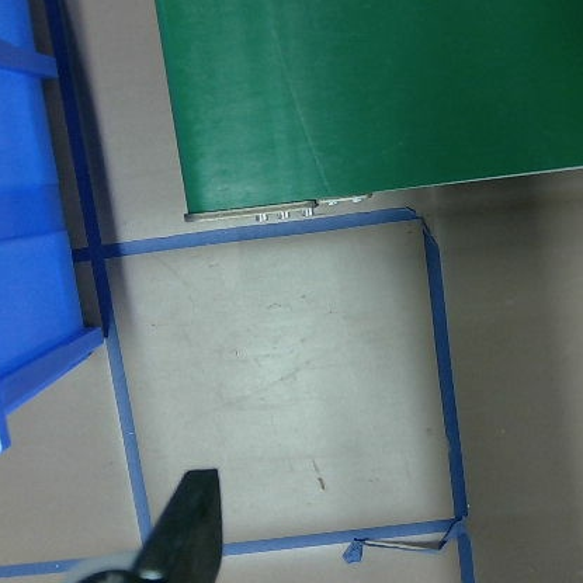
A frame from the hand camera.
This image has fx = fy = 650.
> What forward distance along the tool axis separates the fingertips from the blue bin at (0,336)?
approx. 204 millimetres
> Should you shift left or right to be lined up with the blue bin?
left
